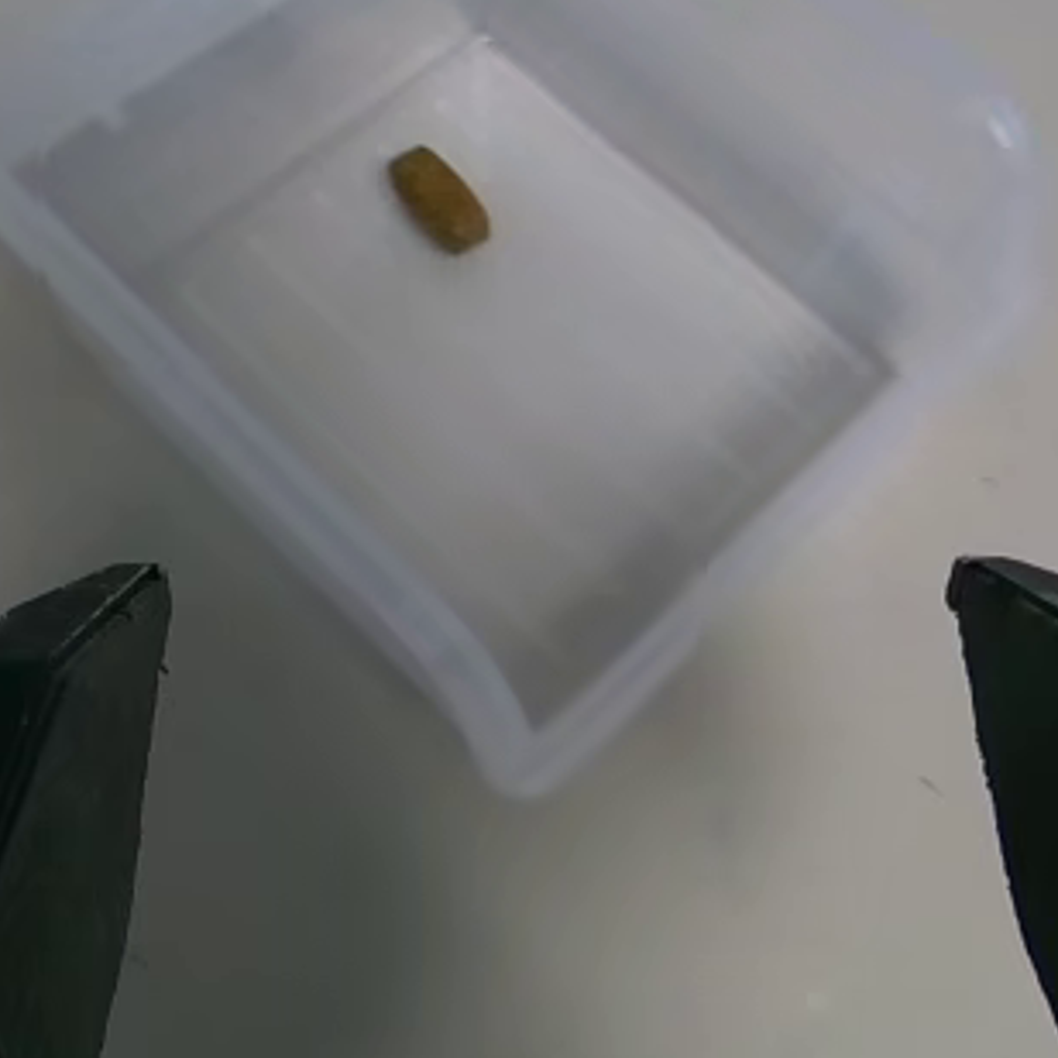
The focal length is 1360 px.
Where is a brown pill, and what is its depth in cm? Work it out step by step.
Position in the image: (444, 204)
Edge pixels: (395, 158), (480, 243)
Size in pixels = sqrt((480 - 395)^2 + (243 - 158)^2) = 120 px
Physical size: about 2.0 cm
Depth = focal length * physical size / size in pixels = 1360 * 2.0 / 120 = 22.7 cm
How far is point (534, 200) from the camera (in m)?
0.217
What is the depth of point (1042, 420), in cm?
20.2
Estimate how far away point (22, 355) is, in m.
0.201
